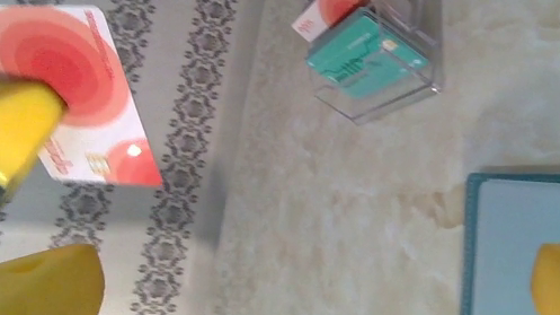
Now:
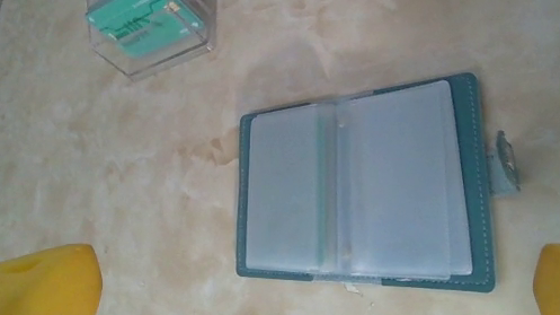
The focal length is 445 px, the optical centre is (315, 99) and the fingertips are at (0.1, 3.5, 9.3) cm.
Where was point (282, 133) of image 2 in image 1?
[525, 213]
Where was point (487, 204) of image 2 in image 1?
out of view
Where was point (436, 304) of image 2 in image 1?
out of view
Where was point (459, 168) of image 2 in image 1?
out of view
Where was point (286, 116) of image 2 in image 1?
[531, 191]
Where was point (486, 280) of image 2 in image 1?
out of view
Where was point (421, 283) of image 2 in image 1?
out of view
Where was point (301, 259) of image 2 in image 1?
out of view
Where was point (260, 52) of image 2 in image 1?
[496, 87]
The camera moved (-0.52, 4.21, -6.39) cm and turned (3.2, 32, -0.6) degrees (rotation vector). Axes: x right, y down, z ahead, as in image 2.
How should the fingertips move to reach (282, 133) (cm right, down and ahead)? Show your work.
In image 1: (525, 213)
Lens distortion: small
Without the rotation = (525, 213) rotated by (-3.2, -32, 0.6) degrees = (262, 230)
Parallax in y = 230 - 133 = 97 px
Pixels from centre = 230 - 99 = 131 px
Depth = (focal length * move down - pixels from centre * move ahead) / parallax = (445 * 4.21 - 131 * (-6.39)) / 97 = (1873.45 - (-837.09)) / 97 = 2710.54 / 97 = 27.9 cm
Right of the camera = (x - centre x) * depth / focal length = (282 - 315) * 27.9 / 445 = -2.1 cm
Down from the camera = (y - centre y) * depth / focal length = (133 - 99) * 27.9 / 445 = 2.1 cm
Offset = (right, down, depth) - fingertips = (-2.1, 2.1, 27.9) - (0.1, 3.5, 9.3) = (-2.2, -1.4, 18.6) cm
Is that point where the fingertips would close? no
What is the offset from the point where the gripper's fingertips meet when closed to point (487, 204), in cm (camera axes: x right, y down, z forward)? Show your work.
In image 1: out of view, so can't triangulate
Depth ~ 20.3 cm
Right of the camera = (x - centre x) * depth / focal length = (487 - 315) * 20.3 / 445 = 7.8 cm
Down from the camera = (y - centre y) * depth / focal length = (204 - 99) * 20.3 / 445 = 4.8 cm
Offset = (right, down, depth) - fingertips = (7.8, 4.8, 20.3) - (0.1, 3.5, 9.3) = (7.7, 1.3, 11.0) cm
Is that point where the fingertips would close? no
